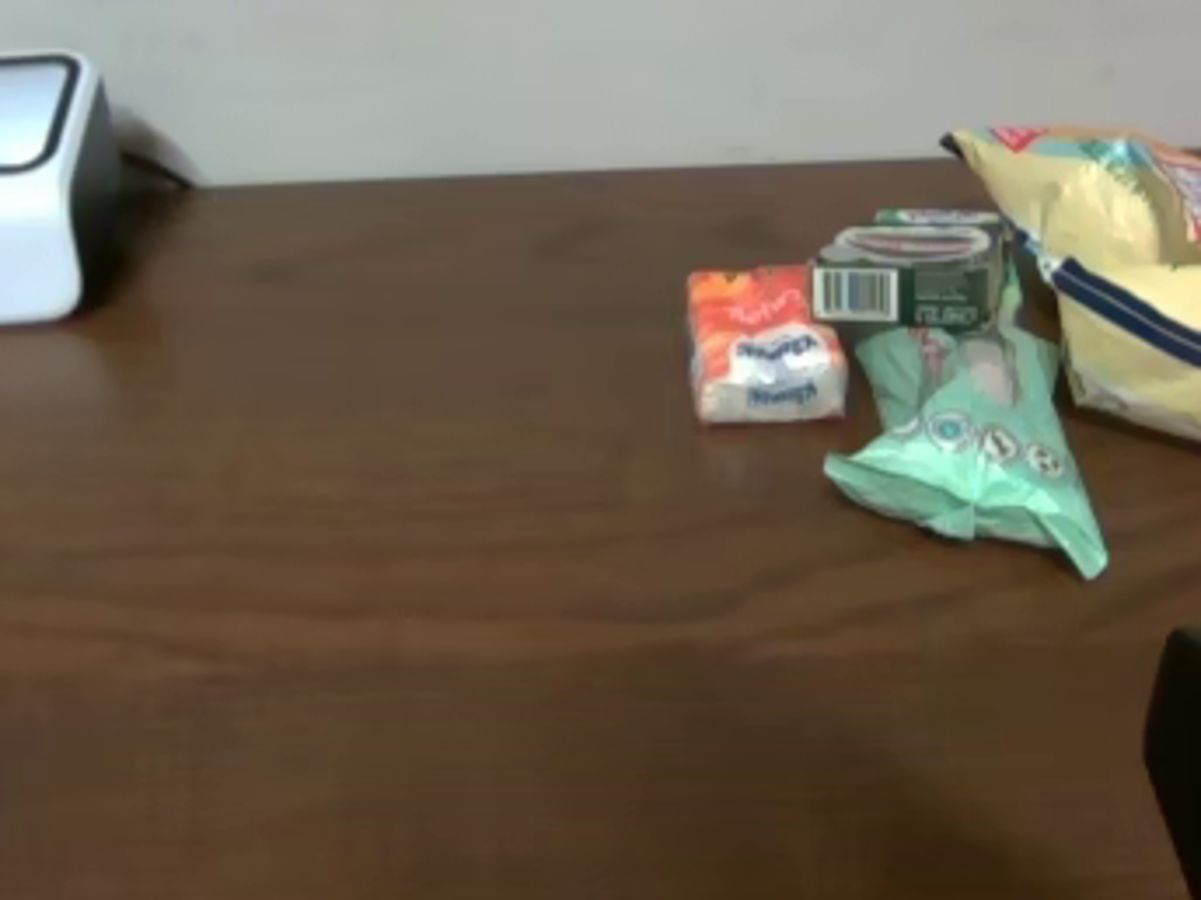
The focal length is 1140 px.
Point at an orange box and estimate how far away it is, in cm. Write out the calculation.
Position in the image: (766, 347)
Endpoints: (694, 349), (840, 339)
Span in the image = √((840 - 694)² + (349 - 339)²) = 146 px
Physical span ≈ 5.2 cm
Depth = focal length × physical span / span in the image = 1140 × 5.2 / 146 = 40.6 cm
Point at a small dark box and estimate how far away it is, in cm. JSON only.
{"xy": [919, 270], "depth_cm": 39.6}
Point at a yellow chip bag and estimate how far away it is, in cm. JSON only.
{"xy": [1199, 301], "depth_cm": 35.1}
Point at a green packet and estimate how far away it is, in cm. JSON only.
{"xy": [975, 451], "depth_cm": 34.1}
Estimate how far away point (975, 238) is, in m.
0.414
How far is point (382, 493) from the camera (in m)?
0.389
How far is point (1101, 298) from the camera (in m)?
0.368
